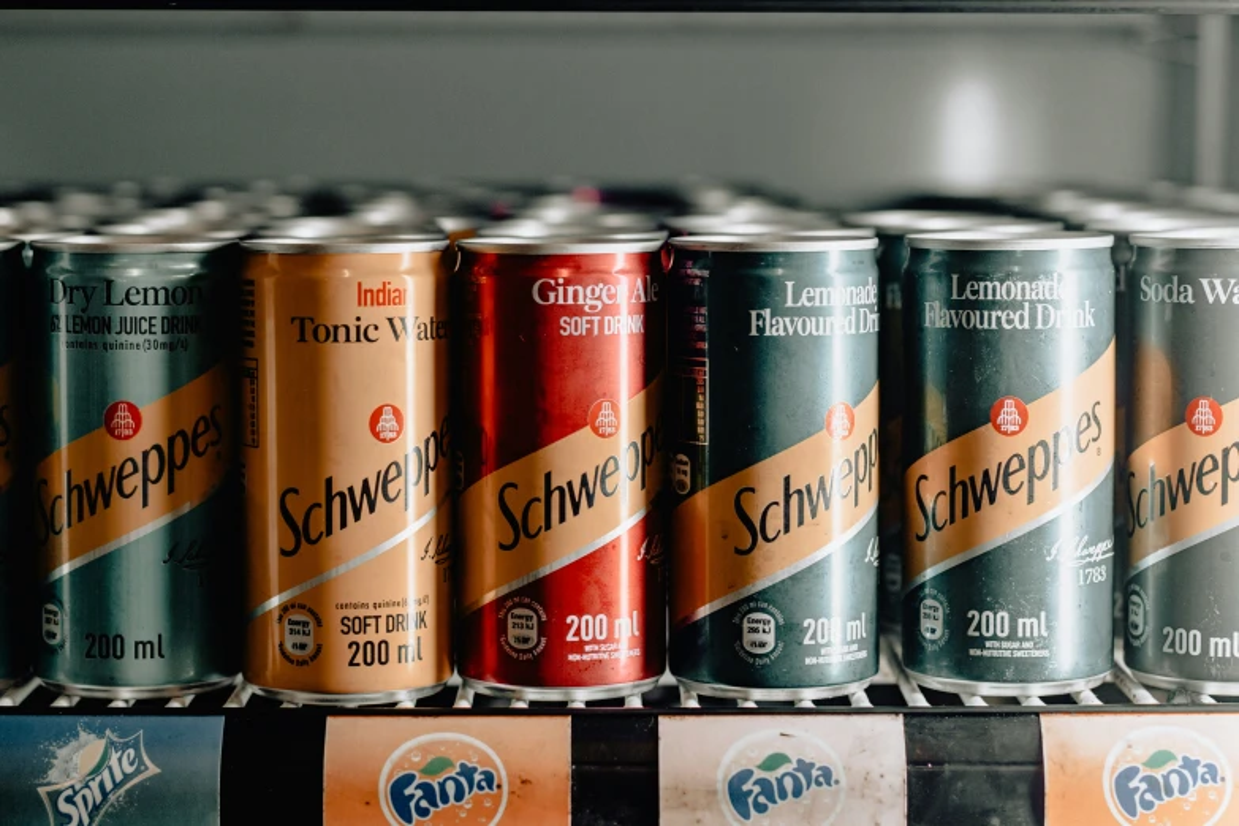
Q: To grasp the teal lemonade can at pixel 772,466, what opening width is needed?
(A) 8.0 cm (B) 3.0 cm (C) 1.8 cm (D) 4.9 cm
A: D
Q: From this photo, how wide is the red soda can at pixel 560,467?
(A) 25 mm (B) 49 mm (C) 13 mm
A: B
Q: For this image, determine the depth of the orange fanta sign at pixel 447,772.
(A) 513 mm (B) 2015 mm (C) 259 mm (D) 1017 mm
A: A
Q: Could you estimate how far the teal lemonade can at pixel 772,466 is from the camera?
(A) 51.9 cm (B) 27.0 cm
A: A
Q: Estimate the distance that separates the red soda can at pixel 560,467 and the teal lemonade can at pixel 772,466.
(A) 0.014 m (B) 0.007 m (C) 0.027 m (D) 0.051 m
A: D
